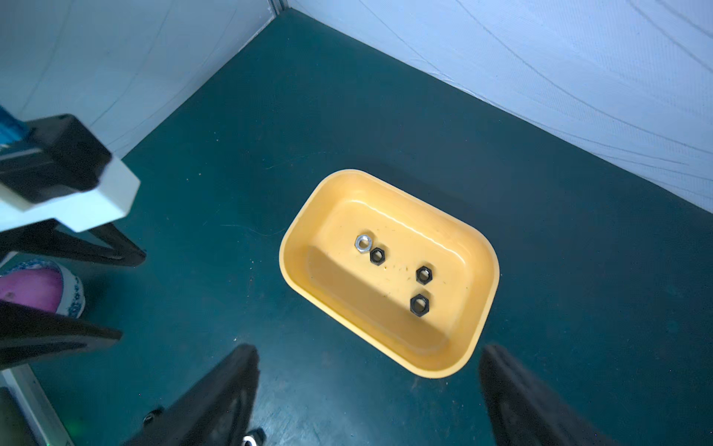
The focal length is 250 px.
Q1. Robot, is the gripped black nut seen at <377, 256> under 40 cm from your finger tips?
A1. yes

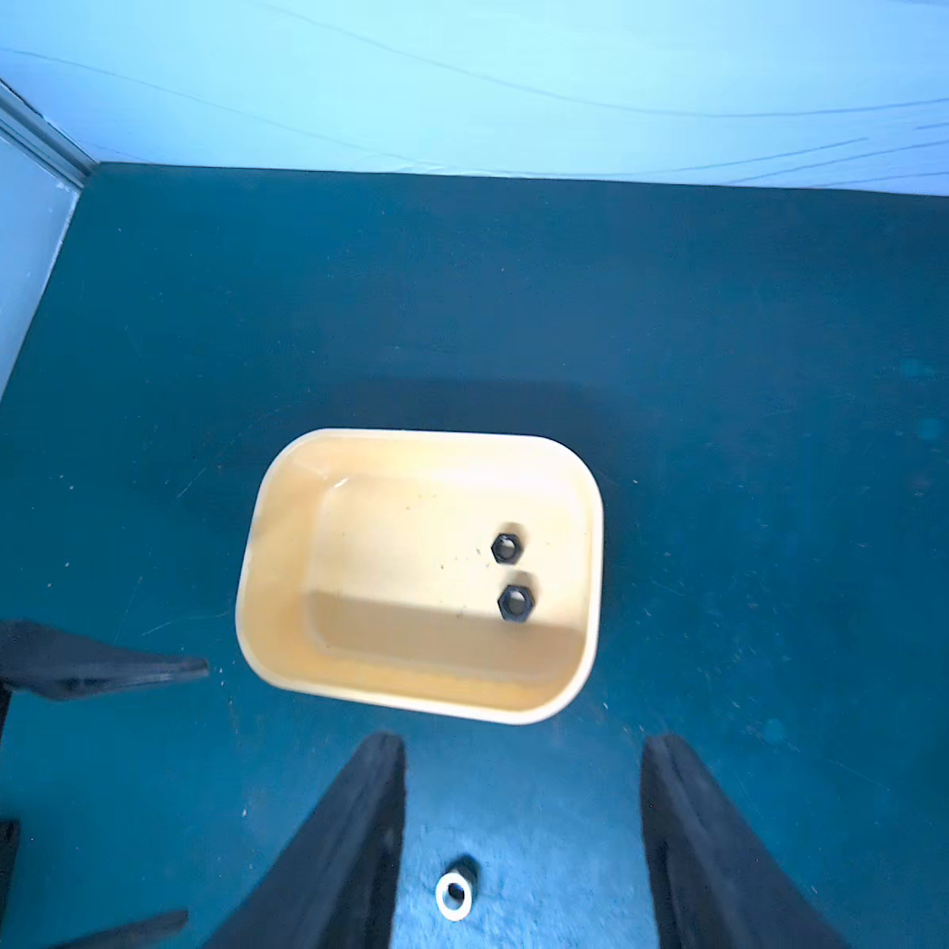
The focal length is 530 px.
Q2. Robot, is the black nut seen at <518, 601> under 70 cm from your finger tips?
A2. yes

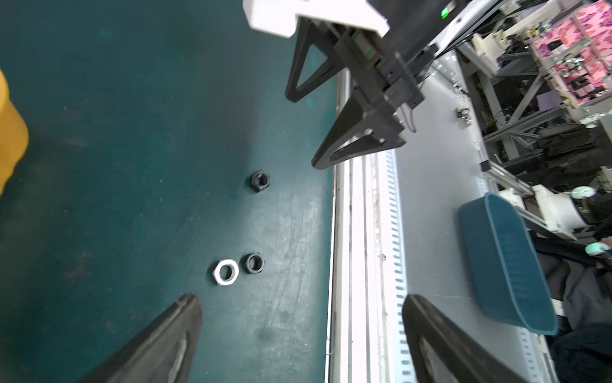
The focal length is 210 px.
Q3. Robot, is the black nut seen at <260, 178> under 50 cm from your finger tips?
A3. yes

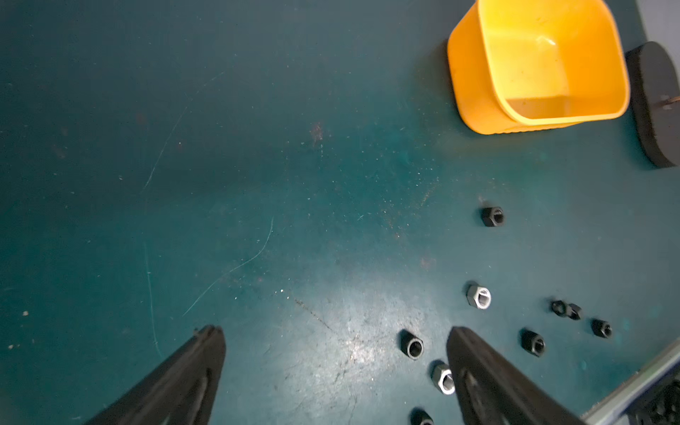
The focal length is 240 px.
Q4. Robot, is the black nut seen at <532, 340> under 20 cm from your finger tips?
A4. no

